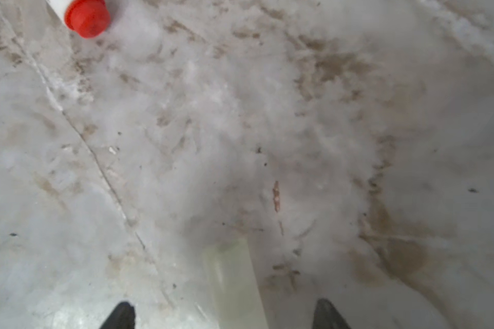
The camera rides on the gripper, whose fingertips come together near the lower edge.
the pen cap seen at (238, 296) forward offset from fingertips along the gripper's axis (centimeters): 1.8
